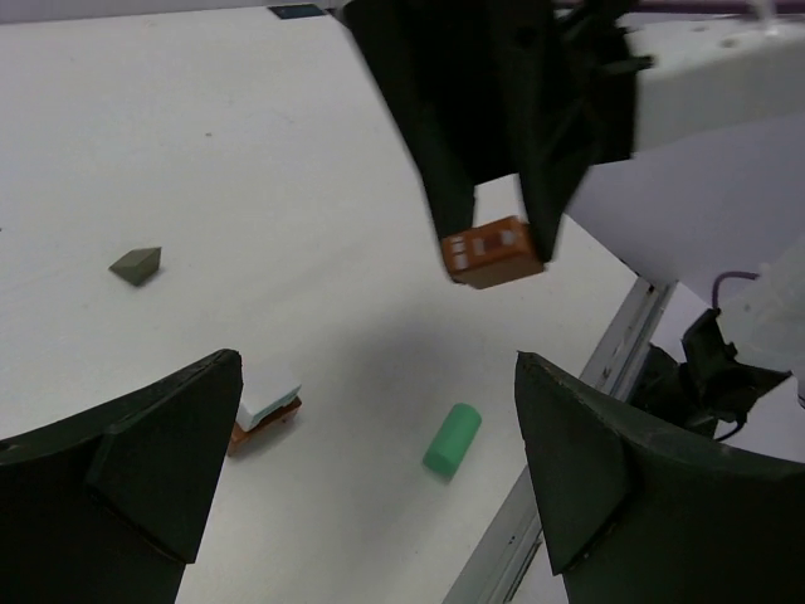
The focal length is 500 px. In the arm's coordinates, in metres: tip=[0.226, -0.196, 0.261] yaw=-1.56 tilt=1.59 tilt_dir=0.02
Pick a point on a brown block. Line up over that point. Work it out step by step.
Brown block: at (491, 254)
Going straight down, the gripper lands at: (239, 556)
Gap right in the image: about 0.033 m
Gap up in the image: about 0.040 m
Image right, in the arm's axes = (cos(yaw), sin(yaw)) = (cos(-1.56), sin(-1.56)) = (0.011, -1.000)
Image up, in the arm's axes = (-sin(yaw), cos(yaw)) = (1.000, 0.011)
Move = gap right * image right + gap up * image up = 0.033 * (0.011, -1.000) + 0.040 * (1.000, 0.011) = (0.040, -0.033) m
New position = tip + move = (0.226, -0.196) + (0.040, -0.033) = (0.266, -0.229) m
Length of the move = sqrt(0.040^2 + (-0.033)^2) = 0.052 m
Already lined up (within 0.02 m)? 0.052 >= 0.02, so no
